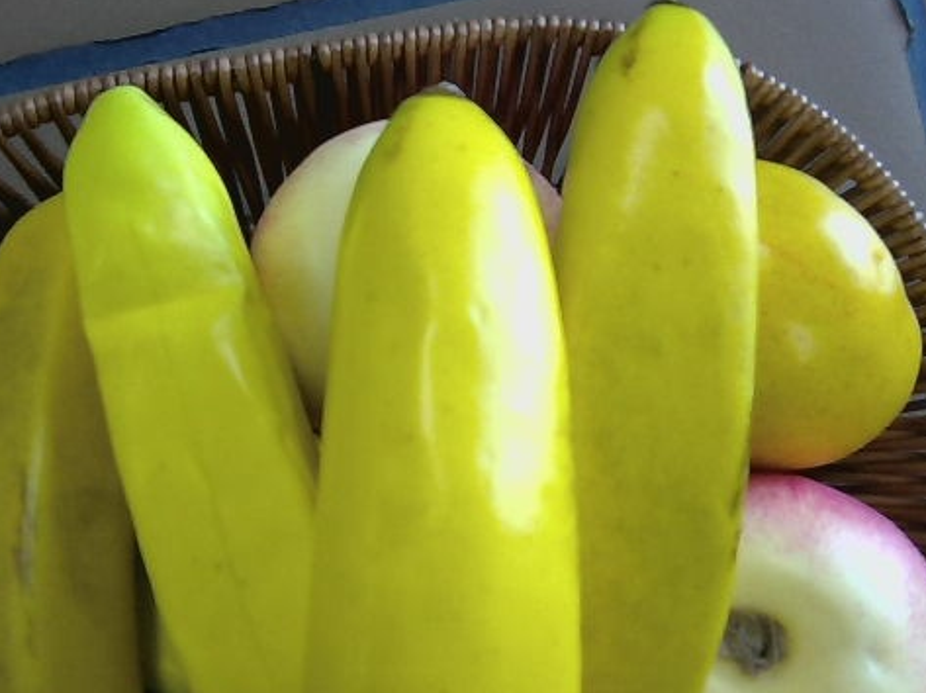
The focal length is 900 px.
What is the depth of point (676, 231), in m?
0.16
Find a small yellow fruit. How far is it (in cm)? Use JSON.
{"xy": [836, 323], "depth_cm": 18.5}
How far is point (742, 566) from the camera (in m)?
0.19
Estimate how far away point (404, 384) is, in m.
0.14
